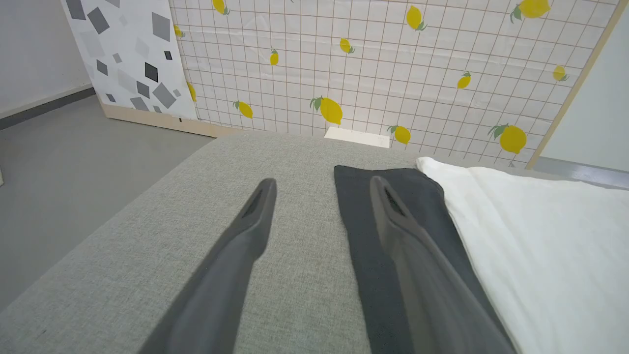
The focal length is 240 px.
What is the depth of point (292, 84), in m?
0.85
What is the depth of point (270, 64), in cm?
82.9
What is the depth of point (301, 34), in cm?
74.8
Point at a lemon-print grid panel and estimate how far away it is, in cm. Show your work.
Location: (374, 64)
Endpoints: (191, 84), (573, 84)
Apparent size = 573 - 191 = 382 px
True size: about 124.1 cm
Depth = focal length * true size / apparent size = 240 * 124.1 / 382 = 78.0 cm
